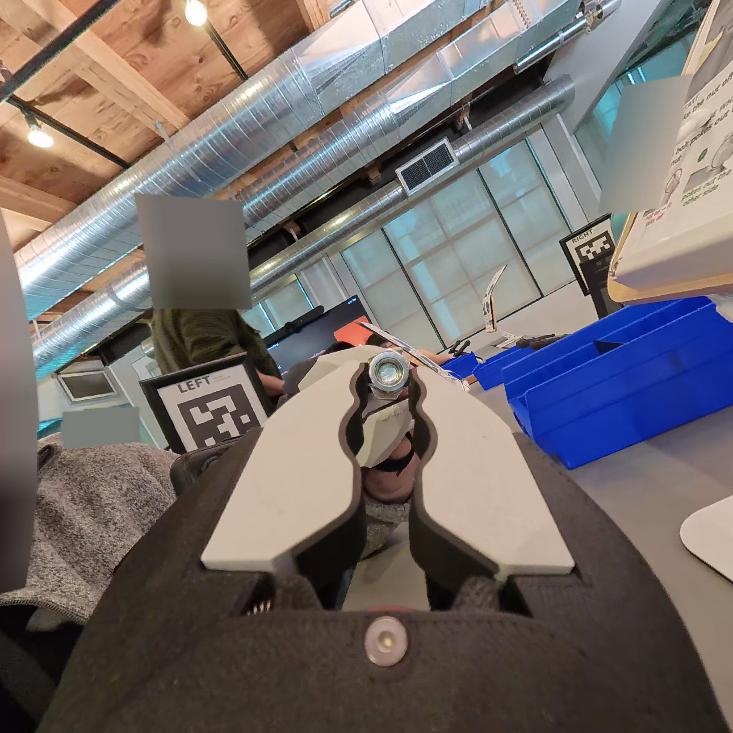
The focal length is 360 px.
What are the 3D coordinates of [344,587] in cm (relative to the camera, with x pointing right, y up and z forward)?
(-2.5, -26.8, 41.8)

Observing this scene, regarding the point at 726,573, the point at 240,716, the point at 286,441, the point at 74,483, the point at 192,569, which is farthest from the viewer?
the point at 74,483

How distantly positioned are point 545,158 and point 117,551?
5.938 meters

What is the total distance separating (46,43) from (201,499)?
9.777 ft

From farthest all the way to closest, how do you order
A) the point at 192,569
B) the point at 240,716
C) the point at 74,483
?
the point at 74,483, the point at 192,569, the point at 240,716

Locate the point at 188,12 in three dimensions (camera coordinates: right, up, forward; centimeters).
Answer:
(-99.1, 198.1, 223.9)

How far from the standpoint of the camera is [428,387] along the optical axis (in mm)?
111

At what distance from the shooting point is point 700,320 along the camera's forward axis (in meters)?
0.315

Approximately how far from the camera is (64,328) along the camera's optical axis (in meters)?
3.766

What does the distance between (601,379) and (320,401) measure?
34.0 centimetres

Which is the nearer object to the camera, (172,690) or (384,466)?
(172,690)

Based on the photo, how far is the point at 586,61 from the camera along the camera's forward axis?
3.815 meters

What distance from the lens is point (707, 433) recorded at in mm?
306

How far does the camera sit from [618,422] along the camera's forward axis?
34.8 cm

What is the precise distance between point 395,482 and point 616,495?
0.636ft

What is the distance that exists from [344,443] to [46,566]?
31.8 centimetres

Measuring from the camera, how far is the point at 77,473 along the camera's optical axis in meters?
0.345

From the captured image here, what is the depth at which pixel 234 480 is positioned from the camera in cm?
8.0

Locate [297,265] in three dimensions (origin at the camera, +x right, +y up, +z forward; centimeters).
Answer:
(-89.1, 131.6, 494.4)

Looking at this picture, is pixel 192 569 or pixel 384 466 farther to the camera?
pixel 384 466

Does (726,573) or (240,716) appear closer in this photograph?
(240,716)

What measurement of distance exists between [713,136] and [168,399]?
0.880 m

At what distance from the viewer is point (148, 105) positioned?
2583 millimetres
